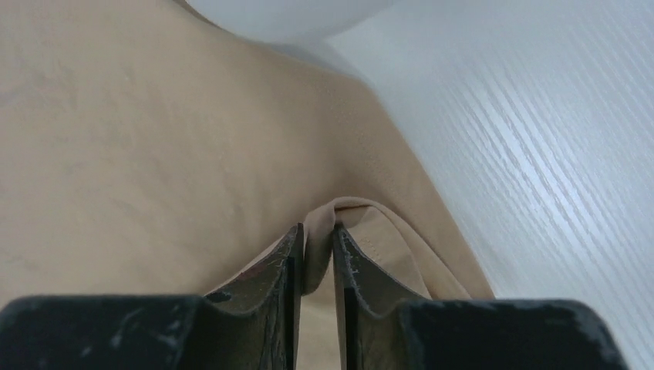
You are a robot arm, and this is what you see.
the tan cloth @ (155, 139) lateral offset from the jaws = left 10.7 cm
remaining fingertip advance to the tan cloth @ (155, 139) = 8.2 cm
